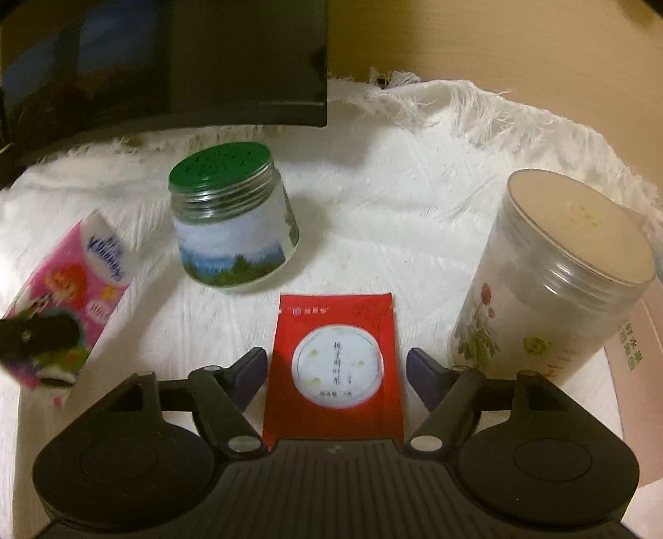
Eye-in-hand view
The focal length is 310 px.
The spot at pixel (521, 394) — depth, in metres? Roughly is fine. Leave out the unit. 0.07
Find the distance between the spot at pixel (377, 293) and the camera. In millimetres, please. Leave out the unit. 191
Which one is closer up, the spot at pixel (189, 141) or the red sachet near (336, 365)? red sachet near (336, 365)
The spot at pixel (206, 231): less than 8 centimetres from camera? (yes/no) no
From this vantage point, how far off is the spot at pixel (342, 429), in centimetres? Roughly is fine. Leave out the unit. 13
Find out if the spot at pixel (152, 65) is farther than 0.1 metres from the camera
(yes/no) yes
